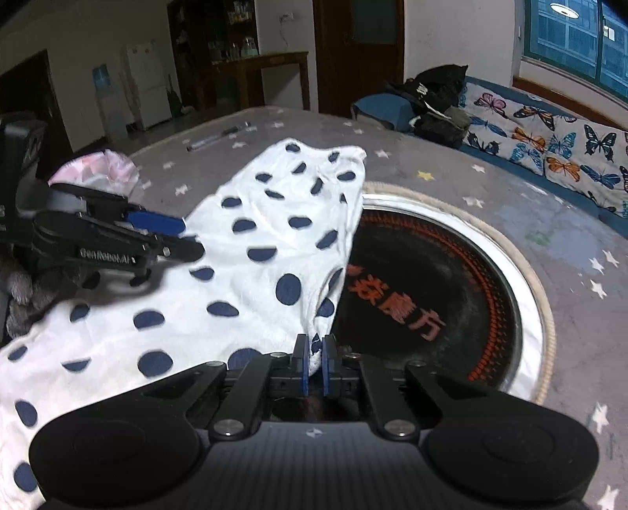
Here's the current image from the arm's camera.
How far off is the spot at pixel (181, 63) from whoever took this picture (centimeters)? Answer in JSON. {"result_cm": 310.1}
am i right that the spot at pixel (272, 301) is further from camera than the spot at pixel (272, 391)
Answer in JSON. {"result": true}
The spot at pixel (413, 437) vs the spot at pixel (249, 164), which is nearer the lens? Answer in JSON. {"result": "spot at pixel (413, 437)"}
Could you figure out which of the spot at pixel (238, 260) and the spot at pixel (113, 447) is farther away? Answer in JSON. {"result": "spot at pixel (238, 260)"}
